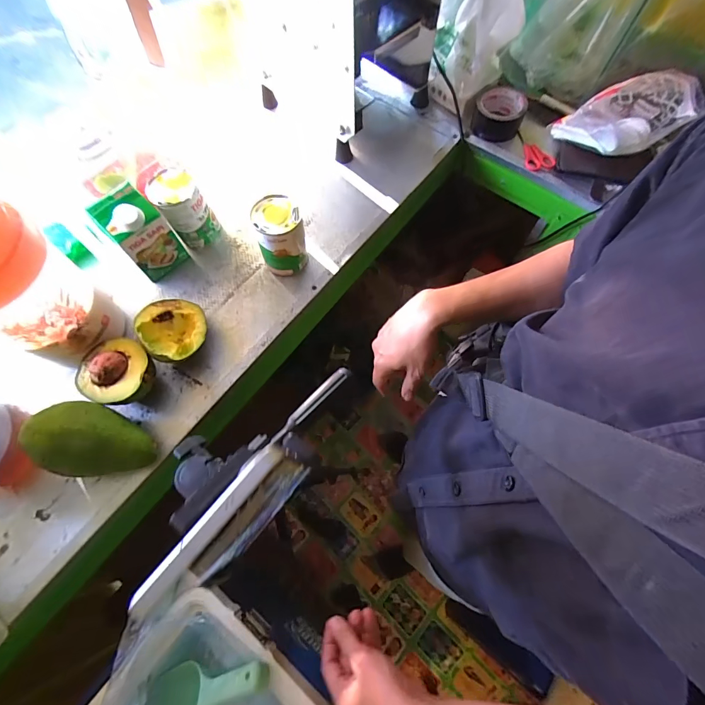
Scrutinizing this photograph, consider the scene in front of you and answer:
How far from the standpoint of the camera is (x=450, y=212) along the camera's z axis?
45.86 inches

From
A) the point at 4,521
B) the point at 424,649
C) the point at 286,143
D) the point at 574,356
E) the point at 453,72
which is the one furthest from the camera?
the point at 424,649

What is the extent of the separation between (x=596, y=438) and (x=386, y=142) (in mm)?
688

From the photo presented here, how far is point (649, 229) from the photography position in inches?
9.00

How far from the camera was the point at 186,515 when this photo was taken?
20.0 cm

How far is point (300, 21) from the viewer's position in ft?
1.842

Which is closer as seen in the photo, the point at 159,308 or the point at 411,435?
the point at 159,308

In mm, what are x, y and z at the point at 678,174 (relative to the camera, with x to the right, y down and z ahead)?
(210, -115, 227)

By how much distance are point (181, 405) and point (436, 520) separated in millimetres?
374

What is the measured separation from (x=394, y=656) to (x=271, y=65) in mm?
1543

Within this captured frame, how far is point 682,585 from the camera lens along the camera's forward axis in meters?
0.153

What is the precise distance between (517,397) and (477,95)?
69.8 cm

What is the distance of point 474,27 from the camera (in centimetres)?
62.8

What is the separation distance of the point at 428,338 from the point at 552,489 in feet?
0.742

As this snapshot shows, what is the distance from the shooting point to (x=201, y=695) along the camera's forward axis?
0.462 meters

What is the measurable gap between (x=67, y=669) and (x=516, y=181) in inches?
55.08

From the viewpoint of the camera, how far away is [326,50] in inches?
24.20

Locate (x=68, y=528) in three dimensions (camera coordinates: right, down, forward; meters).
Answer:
(-0.354, 0.220, 0.466)

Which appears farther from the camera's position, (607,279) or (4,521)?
(4,521)

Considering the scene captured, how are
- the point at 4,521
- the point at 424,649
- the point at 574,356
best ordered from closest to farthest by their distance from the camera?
1. the point at 574,356
2. the point at 4,521
3. the point at 424,649

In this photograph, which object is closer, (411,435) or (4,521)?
(4,521)

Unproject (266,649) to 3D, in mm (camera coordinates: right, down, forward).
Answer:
(-110, 383, 476)

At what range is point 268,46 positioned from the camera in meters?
0.632
